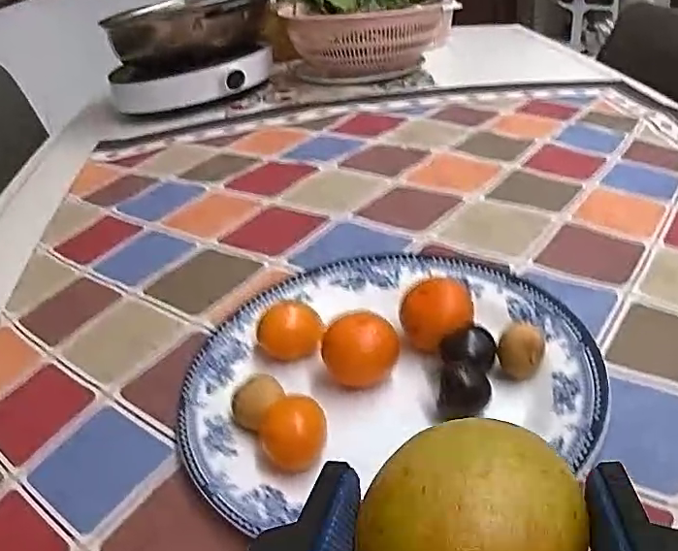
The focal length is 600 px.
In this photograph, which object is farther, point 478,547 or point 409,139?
point 409,139

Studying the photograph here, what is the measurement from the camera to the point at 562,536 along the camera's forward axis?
0.315 feet

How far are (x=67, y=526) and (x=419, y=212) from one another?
0.34 meters

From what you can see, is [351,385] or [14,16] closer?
[351,385]

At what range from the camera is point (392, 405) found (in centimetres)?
29.3

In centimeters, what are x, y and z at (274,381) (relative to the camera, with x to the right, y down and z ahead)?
(-3.3, 5.2, 29.2)

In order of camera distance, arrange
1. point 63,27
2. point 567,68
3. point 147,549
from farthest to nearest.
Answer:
point 63,27, point 567,68, point 147,549

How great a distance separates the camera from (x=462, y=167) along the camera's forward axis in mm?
535

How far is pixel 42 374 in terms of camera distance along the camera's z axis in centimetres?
35.6

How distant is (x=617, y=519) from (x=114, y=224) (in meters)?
0.51

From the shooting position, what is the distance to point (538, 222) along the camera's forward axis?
0.44 meters

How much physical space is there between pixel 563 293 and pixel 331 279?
14.8cm

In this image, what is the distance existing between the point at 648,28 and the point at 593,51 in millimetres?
1299

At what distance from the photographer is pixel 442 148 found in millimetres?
577

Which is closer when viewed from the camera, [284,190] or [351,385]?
[351,385]

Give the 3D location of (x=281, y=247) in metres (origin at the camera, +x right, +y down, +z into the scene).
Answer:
(-0.043, -0.021, 0.445)

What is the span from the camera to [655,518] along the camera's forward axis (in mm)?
215

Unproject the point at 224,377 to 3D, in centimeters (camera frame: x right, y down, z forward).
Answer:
(-6.3, 5.4, 31.7)

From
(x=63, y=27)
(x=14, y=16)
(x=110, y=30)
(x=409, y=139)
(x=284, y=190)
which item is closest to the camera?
(x=284, y=190)

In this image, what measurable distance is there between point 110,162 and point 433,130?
1.240 feet

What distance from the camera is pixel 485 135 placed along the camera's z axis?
0.60 meters

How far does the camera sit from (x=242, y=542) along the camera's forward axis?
24.1cm

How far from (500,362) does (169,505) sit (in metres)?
0.18
